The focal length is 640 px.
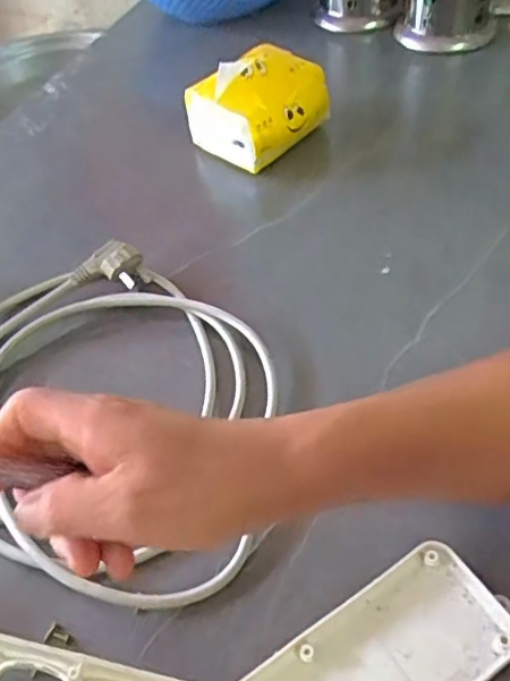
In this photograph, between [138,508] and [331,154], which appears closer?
[138,508]

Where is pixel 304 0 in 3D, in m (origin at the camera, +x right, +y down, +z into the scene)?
(0.061, -0.421, 0.774)

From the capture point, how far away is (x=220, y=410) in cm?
44.7

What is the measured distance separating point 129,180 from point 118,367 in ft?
0.733

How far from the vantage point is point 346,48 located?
0.773 metres

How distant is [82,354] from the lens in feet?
1.606

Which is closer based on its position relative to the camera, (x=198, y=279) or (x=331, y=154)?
(x=198, y=279)

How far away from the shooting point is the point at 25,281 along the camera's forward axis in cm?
55.9

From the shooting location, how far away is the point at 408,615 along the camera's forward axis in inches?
13.36

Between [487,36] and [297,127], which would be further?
[487,36]

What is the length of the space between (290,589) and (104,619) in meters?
0.104

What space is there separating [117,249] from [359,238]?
0.647 ft

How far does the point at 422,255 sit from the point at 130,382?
0.246 metres

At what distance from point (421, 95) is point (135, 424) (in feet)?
1.804

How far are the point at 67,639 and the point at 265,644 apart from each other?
0.350 feet

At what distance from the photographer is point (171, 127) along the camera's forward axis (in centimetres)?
66.0

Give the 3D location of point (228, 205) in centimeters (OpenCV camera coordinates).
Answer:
(-2.5, -12.5, 58.7)

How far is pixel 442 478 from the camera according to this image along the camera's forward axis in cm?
30.2

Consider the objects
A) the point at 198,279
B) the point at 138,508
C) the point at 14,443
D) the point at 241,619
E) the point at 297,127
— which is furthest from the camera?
the point at 297,127

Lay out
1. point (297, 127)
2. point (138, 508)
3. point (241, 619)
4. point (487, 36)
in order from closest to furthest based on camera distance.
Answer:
point (138, 508) → point (241, 619) → point (297, 127) → point (487, 36)

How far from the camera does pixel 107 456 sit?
10.57 inches

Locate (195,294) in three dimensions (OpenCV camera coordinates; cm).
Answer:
(-4.6, -3.7, 50.0)

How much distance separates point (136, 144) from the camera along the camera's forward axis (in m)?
0.660
